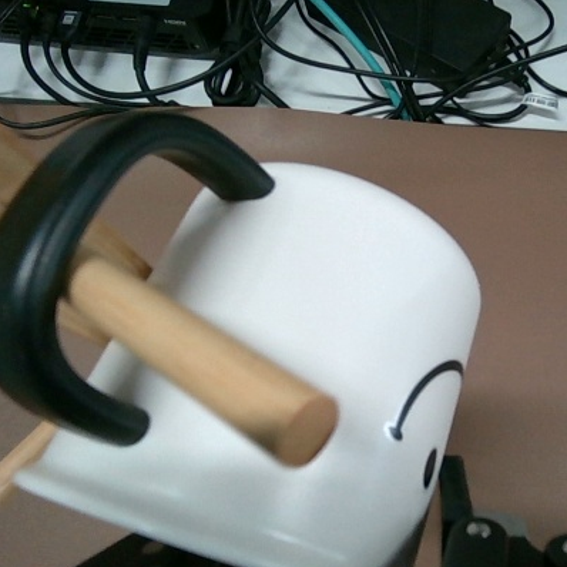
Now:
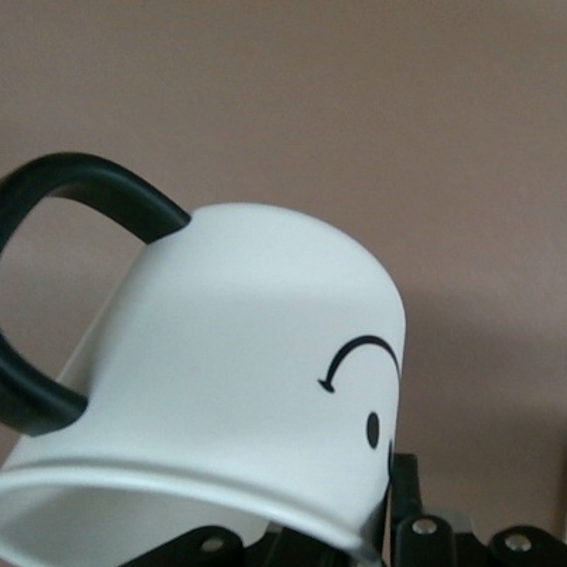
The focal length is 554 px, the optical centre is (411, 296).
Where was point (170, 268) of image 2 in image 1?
moved
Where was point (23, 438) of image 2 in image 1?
on the gripper
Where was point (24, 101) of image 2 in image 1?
[528, 397]
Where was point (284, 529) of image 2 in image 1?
on the gripper
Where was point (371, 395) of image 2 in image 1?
moved
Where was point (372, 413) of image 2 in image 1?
moved
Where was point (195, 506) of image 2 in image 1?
out of view
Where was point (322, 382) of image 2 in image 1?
moved
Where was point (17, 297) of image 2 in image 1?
out of view
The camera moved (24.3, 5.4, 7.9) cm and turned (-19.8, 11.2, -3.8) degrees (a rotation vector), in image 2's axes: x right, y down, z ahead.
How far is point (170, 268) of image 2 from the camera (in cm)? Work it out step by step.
Same point in image 1: it moved, so can't triangulate
Depth by eye ≈ 13.1 cm
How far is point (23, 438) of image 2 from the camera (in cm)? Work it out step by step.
Same point in image 1: it moves with the camera, so can't triangulate
Depth by eye ≈ 10.8 cm
